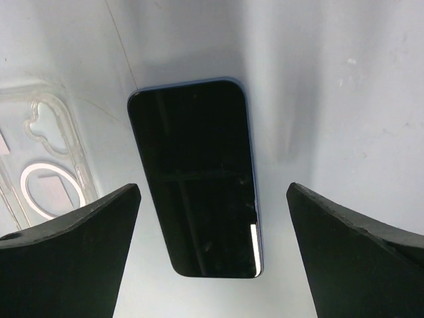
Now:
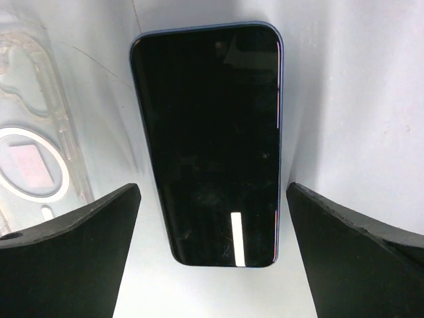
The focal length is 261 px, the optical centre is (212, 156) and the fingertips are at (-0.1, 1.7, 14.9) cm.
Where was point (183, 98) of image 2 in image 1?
[172, 137]
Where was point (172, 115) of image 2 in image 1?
[164, 151]
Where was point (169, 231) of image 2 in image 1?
[169, 245]
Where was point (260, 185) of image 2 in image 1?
[240, 207]
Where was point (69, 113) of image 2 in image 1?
[84, 151]
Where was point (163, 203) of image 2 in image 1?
[162, 222]
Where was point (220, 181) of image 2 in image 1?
[207, 204]
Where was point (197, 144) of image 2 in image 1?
[185, 173]
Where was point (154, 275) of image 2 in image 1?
[159, 285]
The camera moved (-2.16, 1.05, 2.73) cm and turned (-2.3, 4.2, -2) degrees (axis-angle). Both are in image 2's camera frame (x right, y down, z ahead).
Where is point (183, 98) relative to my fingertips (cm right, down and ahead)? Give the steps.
Match in image 1: (172, 137)
Lens distortion: small
With the camera's turn undone = (172, 137) rotated by (2.3, -4.2, 2) degrees = (153, 124)
Parallax in x = 153 - 183 = -30 px
Pixels from centre = 153 - 212 = -59 px
Depth = (focal length * move right - pixels from centre * move ahead) / parallax = (261 * (-2.16) - (-59) * 2.73) / (-30) = (-563.76 - (-161.07)) / (-30) = -402.69 / (-30) = 13.4 cm
Right of the camera = (x - centre x) * depth / focal length = (183 - 212) * 13.4 / 261 = -1.5 cm
Down from the camera = (y - centre y) * depth / focal length = (98 - 156) * 13.4 / 261 = -3.0 cm
From the fingertips = (right, down, depth) - fingertips = (-1.5, -3.0, 13.4) - (-0.1, 1.7, 14.9) = (-1.4, -4.7, -1.5) cm
Would the fingertips close on that exact spot? no
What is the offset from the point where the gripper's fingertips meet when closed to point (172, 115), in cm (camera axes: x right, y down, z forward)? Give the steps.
Match in image 1: (164, 151)
Lens distortion: small
With the camera's turn undone = (164, 151) rotated by (2.3, -4.2, 2) degrees = (144, 138)
Parallax in x = 144 - 172 = -28 px
Pixels from centre = 144 - 212 = -68 px
Depth = (focal length * move right - pixels from centre * move ahead) / parallax = (261 * (-2.16) - (-68) * 2.73) / (-28) = (-563.76 - (-185.64)) / (-28) = -378.12 / (-28) = 13.5 cm
Right of the camera = (x - centre x) * depth / focal length = (172 - 212) * 13.5 / 261 = -2.1 cm
Down from the camera = (y - centre y) * depth / focal length = (115 - 156) * 13.5 / 261 = -2.1 cm
From the fingertips = (right, down, depth) - fingertips = (-2.1, -2.1, 13.5) - (-0.1, 1.7, 14.9) = (-2.0, -3.8, -1.4) cm
Would the fingertips close on that exact spot? no
